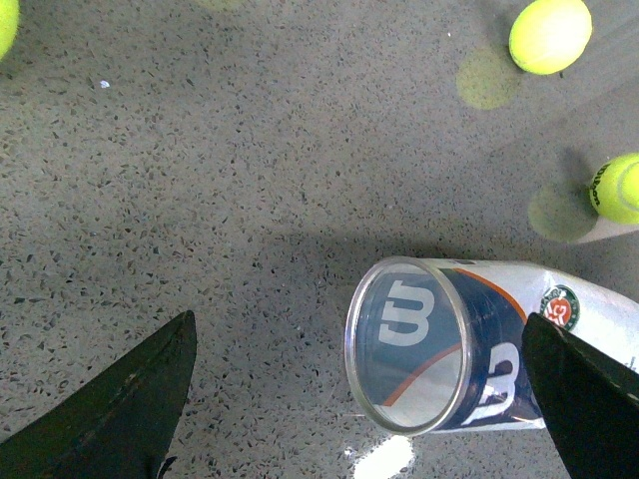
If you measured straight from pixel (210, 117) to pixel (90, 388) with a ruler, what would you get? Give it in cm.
I get 16.1 cm.

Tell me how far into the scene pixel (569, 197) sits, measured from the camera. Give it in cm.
Close to 39.2 cm.

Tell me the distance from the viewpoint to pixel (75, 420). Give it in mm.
About 64 mm.

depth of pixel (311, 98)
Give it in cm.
24.3 cm.

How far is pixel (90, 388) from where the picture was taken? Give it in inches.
The camera is 2.8 in from pixel (90, 388).

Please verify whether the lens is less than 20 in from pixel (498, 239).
yes

